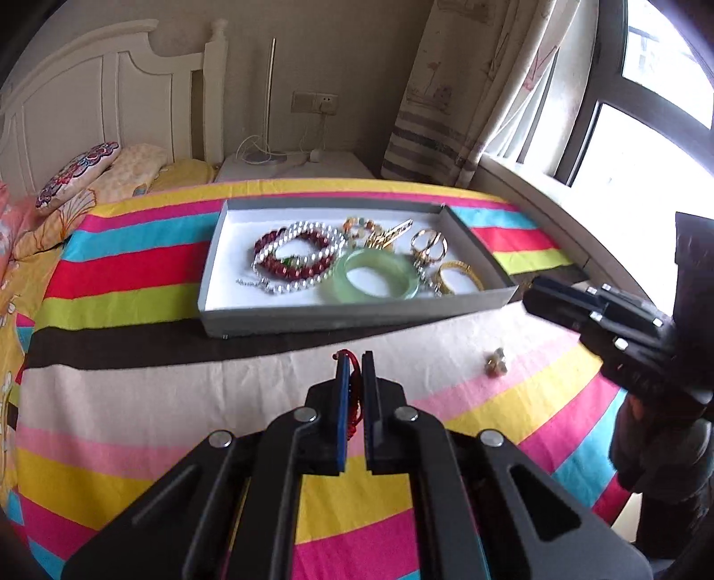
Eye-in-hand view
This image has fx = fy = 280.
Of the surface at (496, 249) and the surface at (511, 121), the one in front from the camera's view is the surface at (496, 249).
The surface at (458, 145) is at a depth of 0.702 metres.
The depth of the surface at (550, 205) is 0.455 metres.
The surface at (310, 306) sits 0.187 metres from the camera.
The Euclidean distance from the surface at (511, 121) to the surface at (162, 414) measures 0.878 metres.
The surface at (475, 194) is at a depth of 0.525 metres.
